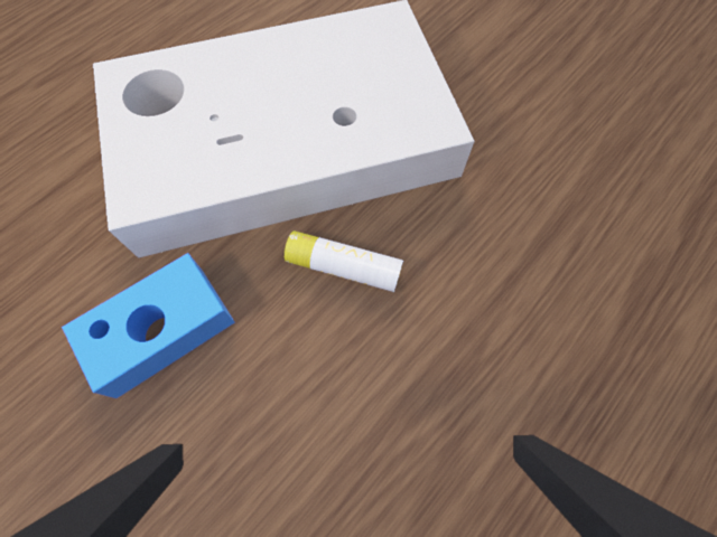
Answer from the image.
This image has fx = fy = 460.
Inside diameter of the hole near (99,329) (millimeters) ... 10
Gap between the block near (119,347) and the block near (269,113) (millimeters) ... 18
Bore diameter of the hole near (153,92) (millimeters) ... 37
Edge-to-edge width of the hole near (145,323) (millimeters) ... 20
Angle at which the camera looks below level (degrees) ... 67
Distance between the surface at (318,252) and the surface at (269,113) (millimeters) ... 88
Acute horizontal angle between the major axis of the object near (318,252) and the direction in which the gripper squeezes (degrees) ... 18
